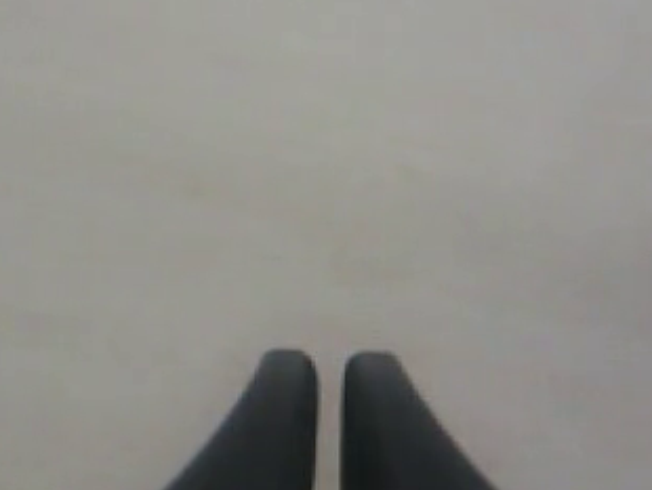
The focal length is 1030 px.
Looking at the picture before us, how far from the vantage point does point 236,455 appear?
0.298 feet

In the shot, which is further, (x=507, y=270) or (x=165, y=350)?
(x=507, y=270)

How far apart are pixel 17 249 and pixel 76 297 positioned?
0.035 meters

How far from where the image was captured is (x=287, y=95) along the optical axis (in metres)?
0.506

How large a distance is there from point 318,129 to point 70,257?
5.66 inches

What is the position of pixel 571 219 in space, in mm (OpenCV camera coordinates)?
(109, -11, 460)

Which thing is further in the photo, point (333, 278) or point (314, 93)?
point (314, 93)

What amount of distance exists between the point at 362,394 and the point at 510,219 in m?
0.361

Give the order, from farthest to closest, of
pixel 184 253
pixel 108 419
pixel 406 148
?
1. pixel 406 148
2. pixel 184 253
3. pixel 108 419

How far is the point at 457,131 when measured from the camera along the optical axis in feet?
1.651

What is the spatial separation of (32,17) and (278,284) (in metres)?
0.228

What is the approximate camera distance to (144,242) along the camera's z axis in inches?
16.05

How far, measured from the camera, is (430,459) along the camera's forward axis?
0.088 meters

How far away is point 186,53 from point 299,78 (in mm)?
59

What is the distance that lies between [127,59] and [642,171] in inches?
10.18

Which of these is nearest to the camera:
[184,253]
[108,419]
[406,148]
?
[108,419]

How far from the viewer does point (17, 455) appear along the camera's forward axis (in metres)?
0.325

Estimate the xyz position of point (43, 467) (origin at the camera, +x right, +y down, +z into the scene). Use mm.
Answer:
(-86, 67, 323)

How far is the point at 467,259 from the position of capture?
427mm

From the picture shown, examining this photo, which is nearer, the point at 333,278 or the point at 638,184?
the point at 333,278

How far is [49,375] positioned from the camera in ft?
1.150

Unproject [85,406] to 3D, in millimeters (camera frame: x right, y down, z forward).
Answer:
(-78, 52, 343)

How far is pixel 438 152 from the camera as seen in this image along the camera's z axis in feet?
1.595
